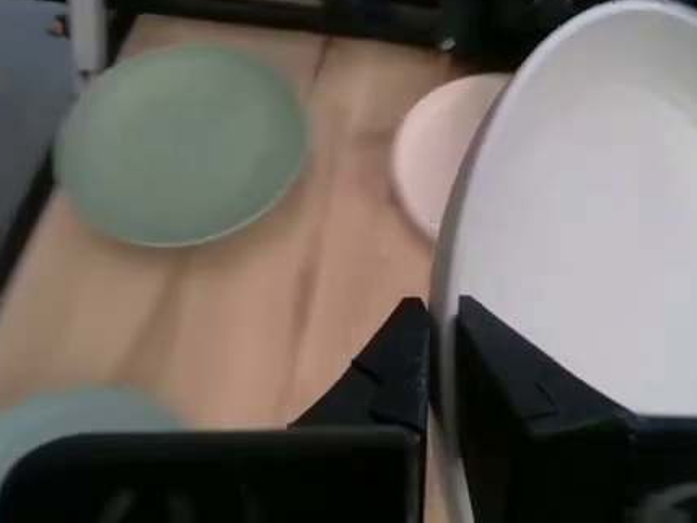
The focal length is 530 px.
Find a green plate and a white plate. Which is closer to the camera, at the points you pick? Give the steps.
Green plate: at (184, 140), depth ≈ 46.1 cm
White plate: at (640, 237), depth ≈ 15.5 cm
Depths: 15.5 < 46.1
Closer: white plate
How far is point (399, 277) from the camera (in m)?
0.413
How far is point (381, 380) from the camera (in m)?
0.069
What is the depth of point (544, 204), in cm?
13.8
